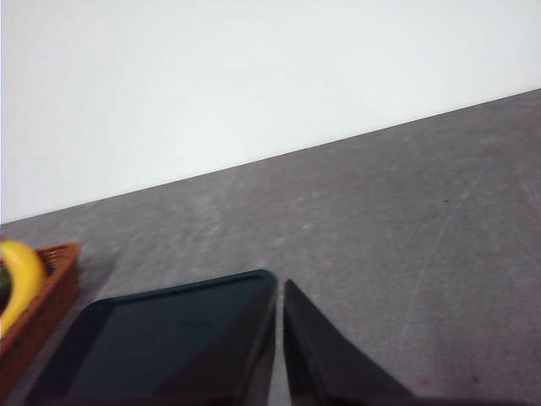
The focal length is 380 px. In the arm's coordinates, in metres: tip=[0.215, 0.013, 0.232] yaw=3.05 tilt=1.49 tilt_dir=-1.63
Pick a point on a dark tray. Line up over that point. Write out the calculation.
Dark tray: at (161, 339)
Spot straight below the gripper: below the picture
Offset right in the picture: about -0.199 m
Offset up in the picture: about 0.215 m
Picture right, in the arm's axes = (cos(yaw), sin(yaw)) = (cos(3.05), sin(3.05)) = (-0.996, 0.091)
Picture up, in the arm's axes = (-sin(yaw), cos(yaw)) = (-0.091, -0.996)
Move = offset right * picture right + offset up * picture up = -0.199 * (-0.996, 0.091) + 0.215 * (-0.091, -0.996) = (0.179, -0.232) m
New position = tip + move = (0.215, 0.013) + (0.179, -0.232) = (0.394, -0.219) m
Length of the move = sqrt(0.179^2 + (-0.232)^2) = 0.293 m
Lined up to begin with (within 0.02 m)? 0.293 >= 0.02, so no
